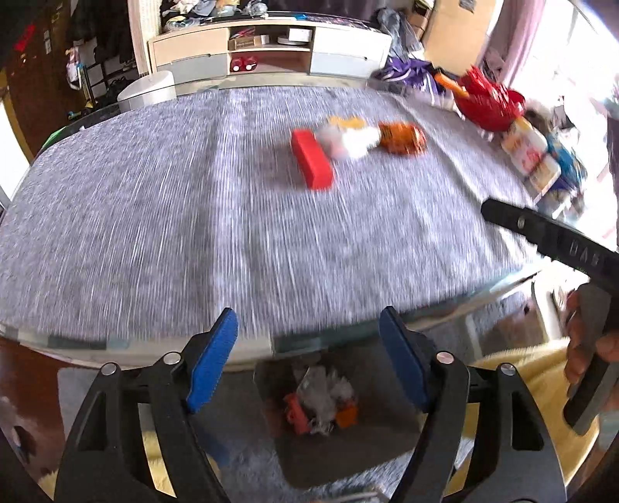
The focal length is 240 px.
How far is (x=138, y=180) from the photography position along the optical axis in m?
0.203

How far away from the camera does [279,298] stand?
0.519 ft

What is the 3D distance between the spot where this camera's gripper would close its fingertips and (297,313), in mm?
27

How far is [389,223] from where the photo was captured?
0.678 ft

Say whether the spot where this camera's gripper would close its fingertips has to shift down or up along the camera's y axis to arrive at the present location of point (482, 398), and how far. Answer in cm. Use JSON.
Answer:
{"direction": "down", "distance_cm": 1.7}

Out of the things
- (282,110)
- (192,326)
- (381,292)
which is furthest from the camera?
(282,110)

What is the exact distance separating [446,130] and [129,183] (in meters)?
0.498

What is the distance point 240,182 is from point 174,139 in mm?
135

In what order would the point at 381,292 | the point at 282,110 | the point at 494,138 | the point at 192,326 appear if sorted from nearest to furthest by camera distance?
the point at 192,326, the point at 381,292, the point at 282,110, the point at 494,138

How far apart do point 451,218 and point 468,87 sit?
46.0 cm

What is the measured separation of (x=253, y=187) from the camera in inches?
8.28

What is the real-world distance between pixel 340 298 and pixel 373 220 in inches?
3.23

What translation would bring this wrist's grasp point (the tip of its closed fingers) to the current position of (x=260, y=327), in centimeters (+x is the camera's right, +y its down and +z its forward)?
(-3.2, 1.6, 1.6)

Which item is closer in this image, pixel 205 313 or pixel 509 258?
pixel 205 313

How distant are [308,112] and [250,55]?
56.98 inches

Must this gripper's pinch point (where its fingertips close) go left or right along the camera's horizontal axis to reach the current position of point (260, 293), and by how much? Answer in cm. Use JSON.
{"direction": "left", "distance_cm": 3.4}

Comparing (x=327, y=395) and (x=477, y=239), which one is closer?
(x=477, y=239)

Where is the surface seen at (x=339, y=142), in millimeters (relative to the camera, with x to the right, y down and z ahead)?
(30, -109, 225)

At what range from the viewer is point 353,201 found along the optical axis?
215 mm

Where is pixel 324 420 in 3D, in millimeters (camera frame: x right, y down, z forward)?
(28, 352, 399)

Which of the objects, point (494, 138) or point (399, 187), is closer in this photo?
point (399, 187)

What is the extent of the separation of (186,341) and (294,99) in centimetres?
35.8

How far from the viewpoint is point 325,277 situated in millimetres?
171

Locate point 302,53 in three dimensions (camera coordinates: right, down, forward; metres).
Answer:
(-0.052, -1.302, 1.197)

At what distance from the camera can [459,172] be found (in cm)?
27.7

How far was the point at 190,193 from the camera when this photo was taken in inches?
7.81

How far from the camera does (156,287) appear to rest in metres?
0.149
